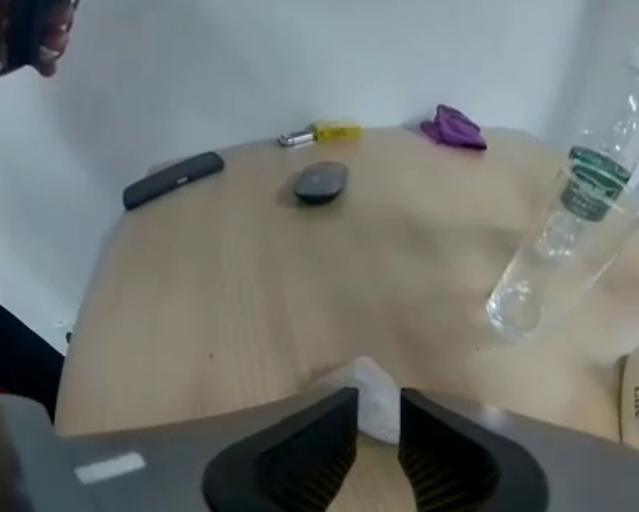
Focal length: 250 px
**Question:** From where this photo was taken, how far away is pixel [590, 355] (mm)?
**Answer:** 121 mm

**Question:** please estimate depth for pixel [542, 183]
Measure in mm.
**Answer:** 332 mm

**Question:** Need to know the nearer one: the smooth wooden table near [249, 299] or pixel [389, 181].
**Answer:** The smooth wooden table near [249, 299]

